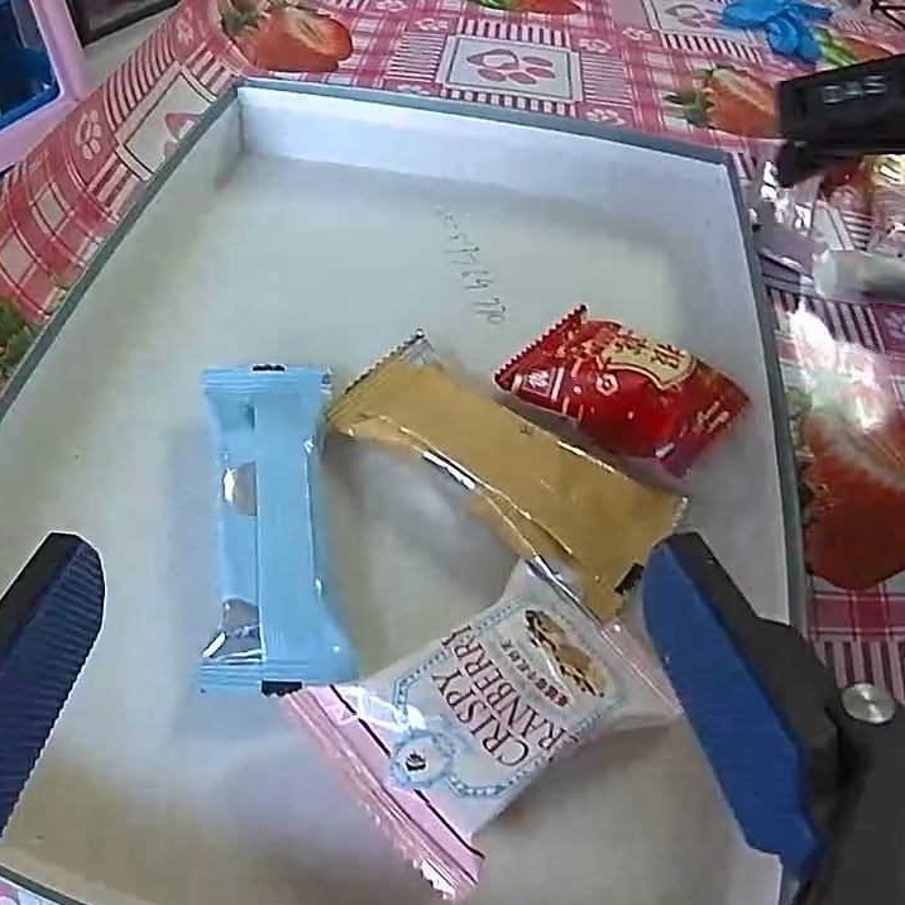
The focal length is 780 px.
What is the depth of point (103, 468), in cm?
21.6
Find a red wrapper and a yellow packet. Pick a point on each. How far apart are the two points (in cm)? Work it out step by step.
Red wrapper: at (638, 394), depth ≈ 20.0 cm
Yellow packet: at (568, 510), depth ≈ 19.0 cm
Offset across the image ≈ 3.6 cm
Depth offset = 20.0 − 19.0 = 1.0 cm
Straight-line distance = √(offset across the image² + depth offset²) = √(3.6² + 1.0²) = 3.7 cm
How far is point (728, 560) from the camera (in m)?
0.191
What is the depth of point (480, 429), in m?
0.206
